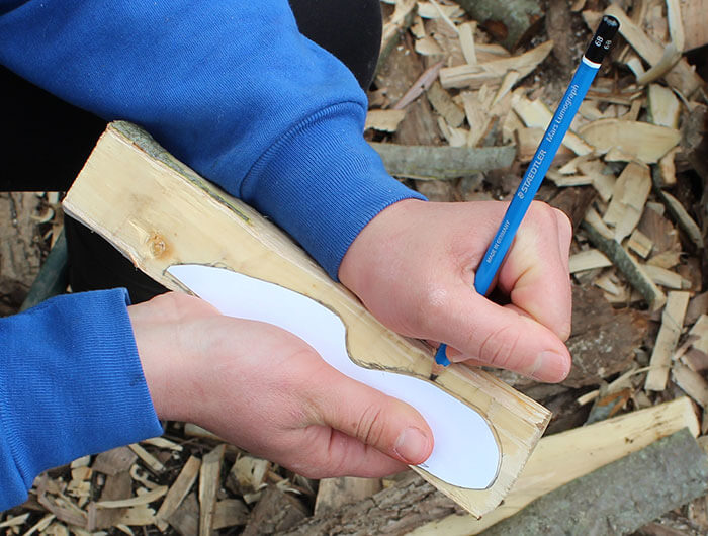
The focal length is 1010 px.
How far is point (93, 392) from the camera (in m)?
0.40
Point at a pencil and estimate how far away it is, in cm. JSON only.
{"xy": [539, 164], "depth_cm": 39.3}
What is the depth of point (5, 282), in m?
0.64
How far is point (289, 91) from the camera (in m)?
0.45
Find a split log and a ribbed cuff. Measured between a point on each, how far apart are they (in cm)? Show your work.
Split log: pixel (278, 260), depth ≈ 46.5 cm
Ribbed cuff: pixel (324, 183), depth ≈ 46.2 cm
Difference in the image plane ≈ 4.1 cm
Depth difference = 46.5 - 46.2 = 0.3 cm
Straight-line distance = √(difference in the image plane² + depth difference²) = √(4.1² + 0.3²) = 4.1 cm
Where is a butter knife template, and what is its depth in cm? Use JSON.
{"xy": [328, 340], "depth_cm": 45.7}
